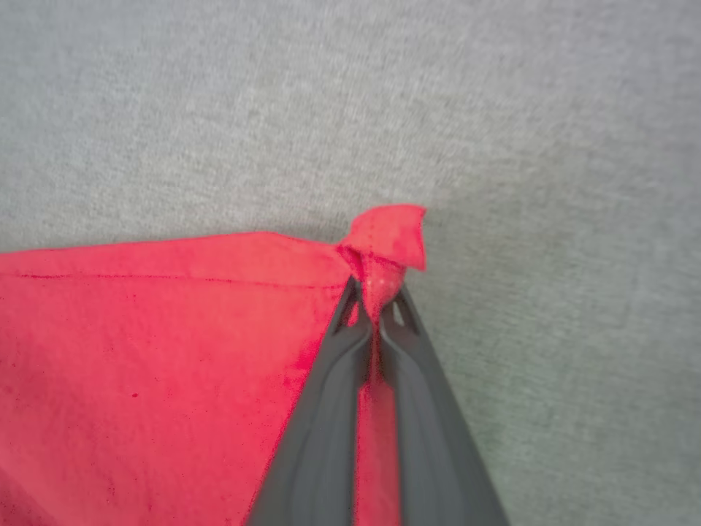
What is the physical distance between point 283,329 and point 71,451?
118 mm

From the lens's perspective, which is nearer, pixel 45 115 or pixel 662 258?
pixel 662 258

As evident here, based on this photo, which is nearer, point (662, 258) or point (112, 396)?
point (662, 258)

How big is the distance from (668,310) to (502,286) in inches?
2.18

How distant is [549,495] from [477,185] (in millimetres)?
115

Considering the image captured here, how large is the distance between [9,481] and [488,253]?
0.245 meters

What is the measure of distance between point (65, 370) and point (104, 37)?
0.157 m

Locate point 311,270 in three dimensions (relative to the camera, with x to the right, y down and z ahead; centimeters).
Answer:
(-1.4, 0.3, 13.5)

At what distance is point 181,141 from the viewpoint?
0.156 m

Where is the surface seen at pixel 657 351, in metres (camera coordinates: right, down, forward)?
(0.104, 0.030, 0.113)

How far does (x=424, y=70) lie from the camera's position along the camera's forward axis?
133 mm

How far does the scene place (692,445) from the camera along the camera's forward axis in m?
0.110

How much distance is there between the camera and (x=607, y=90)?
4.64 inches

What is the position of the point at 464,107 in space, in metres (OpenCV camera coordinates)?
(0.042, -0.058, 0.129)

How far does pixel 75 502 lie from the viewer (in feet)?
0.523

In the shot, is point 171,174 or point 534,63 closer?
point 534,63

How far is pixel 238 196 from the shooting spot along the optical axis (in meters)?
0.149

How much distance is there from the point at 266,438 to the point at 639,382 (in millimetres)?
135

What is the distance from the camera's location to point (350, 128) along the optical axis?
0.453ft

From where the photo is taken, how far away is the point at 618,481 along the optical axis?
116 mm

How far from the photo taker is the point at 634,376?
0.114m
